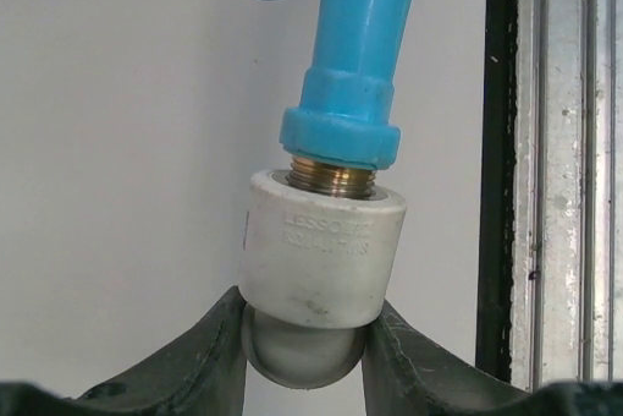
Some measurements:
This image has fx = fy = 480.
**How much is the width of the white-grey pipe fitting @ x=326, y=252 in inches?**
approximately 1.3 in

